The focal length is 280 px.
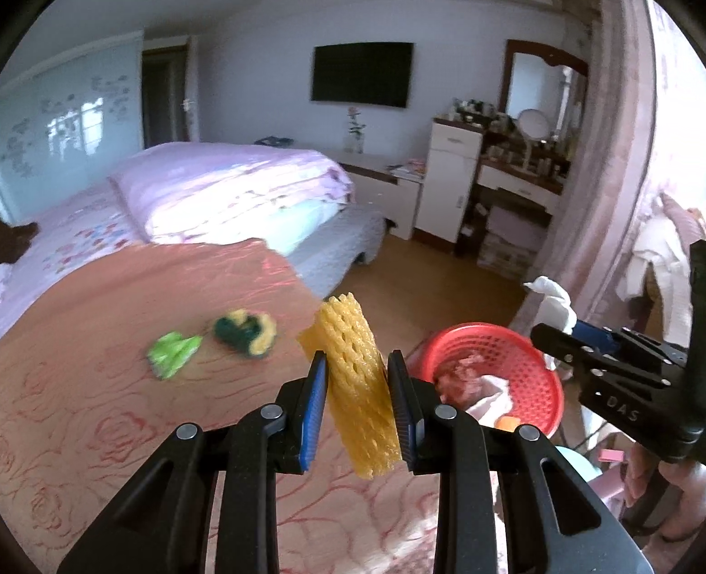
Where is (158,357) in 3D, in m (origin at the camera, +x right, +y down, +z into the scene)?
(-0.179, 0.064, 0.205)

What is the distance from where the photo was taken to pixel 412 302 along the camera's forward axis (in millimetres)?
1279

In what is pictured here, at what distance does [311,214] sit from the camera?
3.492ft

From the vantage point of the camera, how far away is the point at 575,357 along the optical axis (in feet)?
0.401

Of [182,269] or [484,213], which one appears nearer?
[182,269]

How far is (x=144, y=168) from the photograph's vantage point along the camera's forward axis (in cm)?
97.9

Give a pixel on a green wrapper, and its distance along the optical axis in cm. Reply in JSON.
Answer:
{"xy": [172, 353], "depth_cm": 21.4}

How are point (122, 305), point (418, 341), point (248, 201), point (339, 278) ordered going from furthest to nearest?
point (339, 278), point (418, 341), point (248, 201), point (122, 305)

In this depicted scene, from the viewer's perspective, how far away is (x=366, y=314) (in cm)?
118.9

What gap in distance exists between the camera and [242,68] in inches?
89.54

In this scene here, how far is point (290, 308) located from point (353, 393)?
0.725 ft

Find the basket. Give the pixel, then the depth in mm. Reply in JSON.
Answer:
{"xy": [536, 380], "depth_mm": 334}

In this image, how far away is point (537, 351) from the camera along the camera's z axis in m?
0.341

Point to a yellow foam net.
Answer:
[358,389]

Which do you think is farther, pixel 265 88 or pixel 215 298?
pixel 265 88

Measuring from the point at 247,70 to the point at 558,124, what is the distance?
303.2 centimetres

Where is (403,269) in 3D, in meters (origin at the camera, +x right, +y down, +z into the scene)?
(0.269, -0.094, 1.485)

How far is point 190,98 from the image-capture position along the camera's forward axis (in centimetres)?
279.8

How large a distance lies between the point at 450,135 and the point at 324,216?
828 mm

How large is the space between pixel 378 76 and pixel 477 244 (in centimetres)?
139.7
